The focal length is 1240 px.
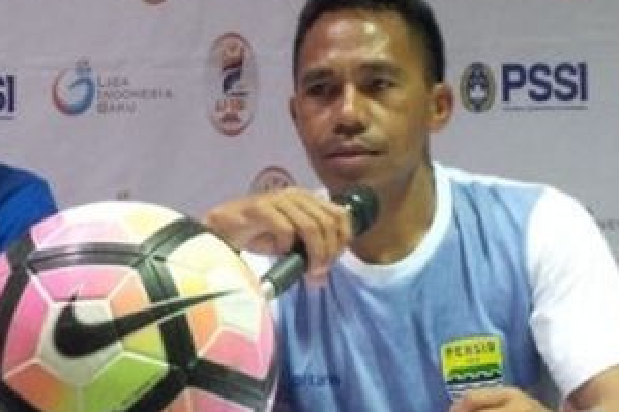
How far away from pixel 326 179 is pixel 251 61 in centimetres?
89

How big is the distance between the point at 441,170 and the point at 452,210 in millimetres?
115

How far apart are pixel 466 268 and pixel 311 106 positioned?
30cm

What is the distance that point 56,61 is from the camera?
2.58m

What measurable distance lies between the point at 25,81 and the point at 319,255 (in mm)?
1640

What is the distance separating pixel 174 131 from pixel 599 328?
1.23 metres

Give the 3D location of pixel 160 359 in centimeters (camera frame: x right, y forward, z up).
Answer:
(-9, 70, -9)

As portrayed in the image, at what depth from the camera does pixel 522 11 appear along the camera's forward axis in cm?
248

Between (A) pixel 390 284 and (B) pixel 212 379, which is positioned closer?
(B) pixel 212 379

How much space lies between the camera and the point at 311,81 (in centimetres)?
169

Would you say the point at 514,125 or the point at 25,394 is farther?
the point at 514,125

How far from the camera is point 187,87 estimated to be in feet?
8.32

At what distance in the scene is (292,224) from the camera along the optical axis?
111cm

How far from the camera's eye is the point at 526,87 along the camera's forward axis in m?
2.46

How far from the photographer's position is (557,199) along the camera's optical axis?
5.58 ft

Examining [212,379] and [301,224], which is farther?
[301,224]

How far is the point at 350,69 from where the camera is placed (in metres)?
1.67

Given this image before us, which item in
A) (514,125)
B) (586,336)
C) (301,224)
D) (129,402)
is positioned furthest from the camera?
(514,125)

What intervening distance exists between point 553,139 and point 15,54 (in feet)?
3.65

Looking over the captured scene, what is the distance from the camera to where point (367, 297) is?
165 cm

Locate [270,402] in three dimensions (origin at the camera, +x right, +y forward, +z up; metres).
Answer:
(-0.02, 0.78, -0.12)

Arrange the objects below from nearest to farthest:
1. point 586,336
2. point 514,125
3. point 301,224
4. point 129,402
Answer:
point 129,402
point 301,224
point 586,336
point 514,125

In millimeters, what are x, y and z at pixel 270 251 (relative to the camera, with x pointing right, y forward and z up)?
(-37, 1160, -43)
